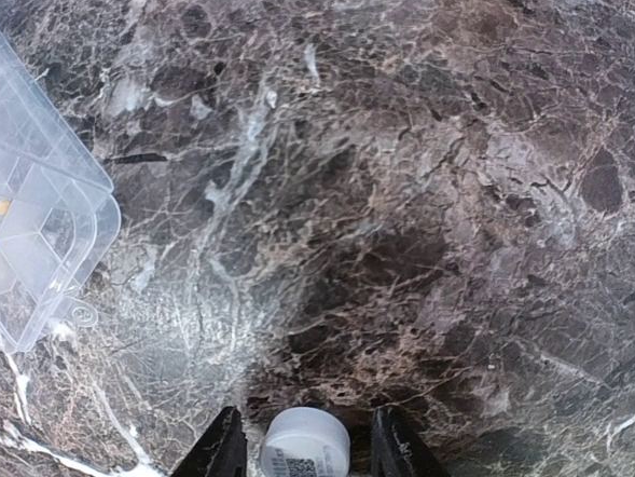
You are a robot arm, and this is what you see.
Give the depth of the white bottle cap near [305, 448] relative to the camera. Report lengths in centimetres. about 8.5 centimetres
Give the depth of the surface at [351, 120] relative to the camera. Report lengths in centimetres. about 8.5 centimetres
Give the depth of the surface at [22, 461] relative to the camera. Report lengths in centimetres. about 12.2 centimetres
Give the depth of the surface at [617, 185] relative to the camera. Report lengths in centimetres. about 7.9 centimetres
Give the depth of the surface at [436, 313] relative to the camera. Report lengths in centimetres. about 9.0 centimetres
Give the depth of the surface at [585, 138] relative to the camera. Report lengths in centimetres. about 7.9 centimetres
